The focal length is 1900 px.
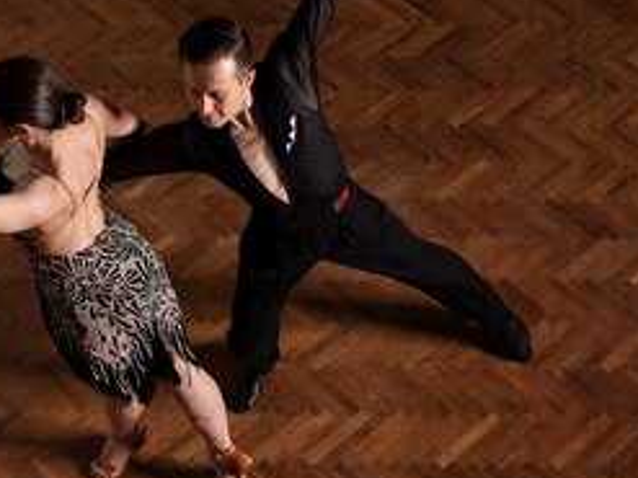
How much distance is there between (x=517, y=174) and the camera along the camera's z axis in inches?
208

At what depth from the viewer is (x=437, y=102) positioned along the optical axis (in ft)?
18.0

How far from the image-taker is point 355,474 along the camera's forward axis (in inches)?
180

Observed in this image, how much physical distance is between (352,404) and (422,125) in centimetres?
104

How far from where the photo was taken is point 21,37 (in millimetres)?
5725

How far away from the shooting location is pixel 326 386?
4.77 m

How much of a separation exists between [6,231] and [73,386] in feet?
3.65

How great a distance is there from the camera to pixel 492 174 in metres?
5.29

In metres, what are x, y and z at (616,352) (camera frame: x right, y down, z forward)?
(0.74, 0.28, 4.83)

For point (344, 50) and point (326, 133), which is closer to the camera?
point (326, 133)

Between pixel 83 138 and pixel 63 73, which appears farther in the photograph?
pixel 63 73

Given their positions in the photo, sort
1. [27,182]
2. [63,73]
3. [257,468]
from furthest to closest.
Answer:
[63,73] > [257,468] > [27,182]

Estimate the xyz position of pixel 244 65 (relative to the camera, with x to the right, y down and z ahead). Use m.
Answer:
(-0.15, -0.35, 3.86)

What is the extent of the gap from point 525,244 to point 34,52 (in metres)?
1.64

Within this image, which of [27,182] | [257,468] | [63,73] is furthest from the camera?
[63,73]

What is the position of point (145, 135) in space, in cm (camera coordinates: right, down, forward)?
(-38, -23, 415)

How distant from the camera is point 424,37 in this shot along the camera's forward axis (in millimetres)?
5703

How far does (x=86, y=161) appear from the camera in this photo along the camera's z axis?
3919 millimetres

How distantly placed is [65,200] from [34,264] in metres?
0.27

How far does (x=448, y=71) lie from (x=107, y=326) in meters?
1.87

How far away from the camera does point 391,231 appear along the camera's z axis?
4.37m

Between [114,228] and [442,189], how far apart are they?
1.41 meters

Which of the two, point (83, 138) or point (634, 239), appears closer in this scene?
point (83, 138)
